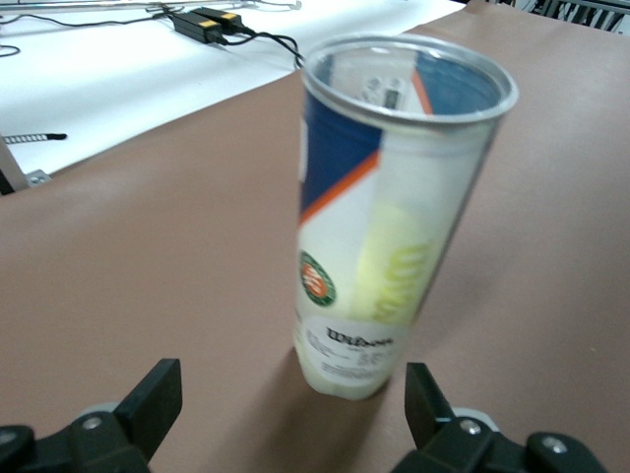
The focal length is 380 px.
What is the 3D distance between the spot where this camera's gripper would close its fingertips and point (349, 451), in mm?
105

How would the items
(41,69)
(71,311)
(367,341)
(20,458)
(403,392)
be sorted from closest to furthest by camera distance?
(20,458) → (367,341) → (403,392) → (71,311) → (41,69)

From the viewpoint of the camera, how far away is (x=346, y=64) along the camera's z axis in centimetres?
16.0

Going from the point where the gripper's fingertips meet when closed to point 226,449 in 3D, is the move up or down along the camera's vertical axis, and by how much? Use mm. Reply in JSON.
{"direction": "down", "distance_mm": 66}

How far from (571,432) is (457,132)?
248 mm

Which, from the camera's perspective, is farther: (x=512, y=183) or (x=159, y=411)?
(x=512, y=183)

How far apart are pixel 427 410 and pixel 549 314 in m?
0.26

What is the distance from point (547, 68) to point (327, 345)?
0.80 m

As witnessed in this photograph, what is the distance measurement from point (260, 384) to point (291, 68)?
0.59 meters

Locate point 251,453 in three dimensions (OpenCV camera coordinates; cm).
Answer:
(-4.1, 13.1, 23.2)

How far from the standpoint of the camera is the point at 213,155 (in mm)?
458

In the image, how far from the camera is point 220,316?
0.30 meters

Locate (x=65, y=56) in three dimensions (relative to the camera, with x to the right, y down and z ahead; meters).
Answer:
(-0.445, -0.324, 0.666)

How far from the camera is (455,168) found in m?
0.12

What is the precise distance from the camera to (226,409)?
250 millimetres

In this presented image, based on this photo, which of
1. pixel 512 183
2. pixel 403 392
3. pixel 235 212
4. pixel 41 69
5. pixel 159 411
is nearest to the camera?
pixel 159 411

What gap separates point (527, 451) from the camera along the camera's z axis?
100mm

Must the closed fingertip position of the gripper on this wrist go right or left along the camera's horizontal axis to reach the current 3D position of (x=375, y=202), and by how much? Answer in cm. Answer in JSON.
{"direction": "right", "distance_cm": 3.1}

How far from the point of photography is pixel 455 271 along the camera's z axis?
0.35 metres

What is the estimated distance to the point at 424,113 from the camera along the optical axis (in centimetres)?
17.6

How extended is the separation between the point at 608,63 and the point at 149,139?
901mm

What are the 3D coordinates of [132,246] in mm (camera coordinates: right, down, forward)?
(-169, 6, 347)

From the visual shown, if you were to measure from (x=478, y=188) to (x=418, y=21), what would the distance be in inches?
27.02

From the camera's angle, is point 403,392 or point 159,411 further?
point 403,392

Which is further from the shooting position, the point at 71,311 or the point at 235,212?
the point at 235,212

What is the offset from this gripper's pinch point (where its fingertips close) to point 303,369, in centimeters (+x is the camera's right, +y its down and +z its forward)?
(0.1, 2.5, 9.4)

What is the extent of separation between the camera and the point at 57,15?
811 mm
